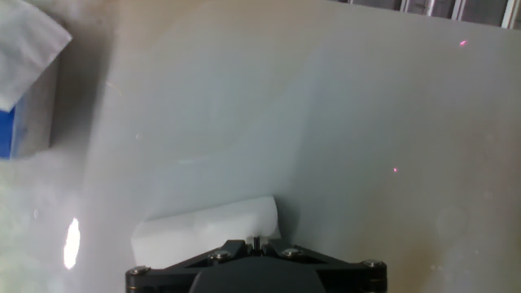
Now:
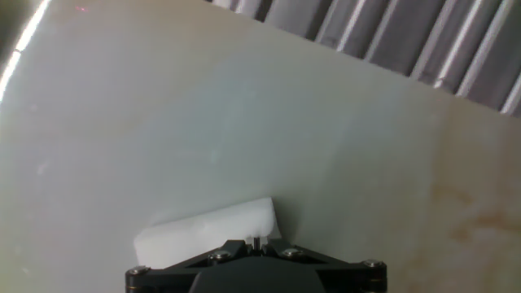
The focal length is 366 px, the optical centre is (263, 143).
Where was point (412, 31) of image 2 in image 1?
out of view
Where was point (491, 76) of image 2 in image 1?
out of view
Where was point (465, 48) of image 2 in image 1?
out of view
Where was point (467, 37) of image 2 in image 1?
out of view
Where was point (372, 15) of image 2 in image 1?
out of view
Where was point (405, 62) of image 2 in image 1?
out of view
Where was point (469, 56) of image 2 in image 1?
out of view
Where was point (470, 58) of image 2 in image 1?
out of view
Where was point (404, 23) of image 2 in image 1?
out of view
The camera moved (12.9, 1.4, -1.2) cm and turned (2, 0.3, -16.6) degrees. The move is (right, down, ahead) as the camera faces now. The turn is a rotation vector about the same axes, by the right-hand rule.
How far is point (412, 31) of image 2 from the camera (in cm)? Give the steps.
Same point in image 1: out of view, so can't triangulate
Depth ~ 27.8 cm
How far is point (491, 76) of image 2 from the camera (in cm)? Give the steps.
Same point in image 1: out of view, so can't triangulate
Depth ~ 28.3 cm
